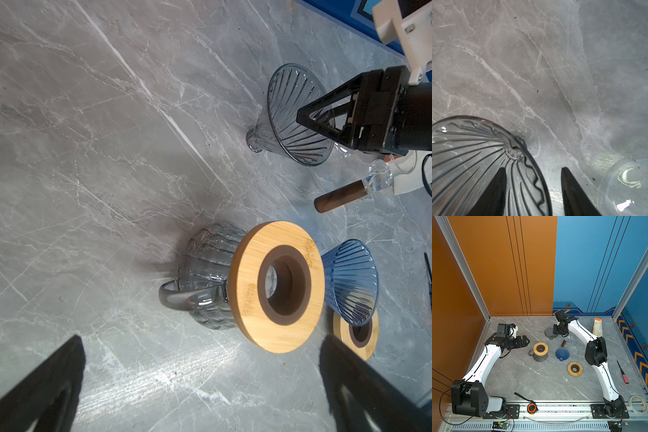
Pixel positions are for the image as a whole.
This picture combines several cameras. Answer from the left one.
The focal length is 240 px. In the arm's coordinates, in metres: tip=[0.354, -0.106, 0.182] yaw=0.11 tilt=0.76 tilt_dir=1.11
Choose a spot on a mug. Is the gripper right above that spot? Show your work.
Mug: at (204, 254)
Where the gripper would land: (123, 290)
Error right in the picture ≈ 0.067 m
Error up in the picture ≈ 0.034 m
Picture right, in the arm's axes = (cos(yaw), sin(yaw)) = (cos(0.11), sin(0.11)) = (0.994, 0.110)
Picture up, in the arm's axes = (-sin(yaw), cos(yaw)) = (-0.110, 0.994)
Move = error right · picture right + error up · picture up = 0.067 · (0.994, 0.110) + 0.034 · (-0.110, 0.994) = (0.063, 0.041) m
New position = tip + move = (0.354, -0.106) + (0.063, 0.041) = (0.417, -0.065) m
Distance to move = √(0.063² + 0.041²) = 0.075 m
Lined up (within 0.02 m)? 0.075 ≥ 0.02, so no
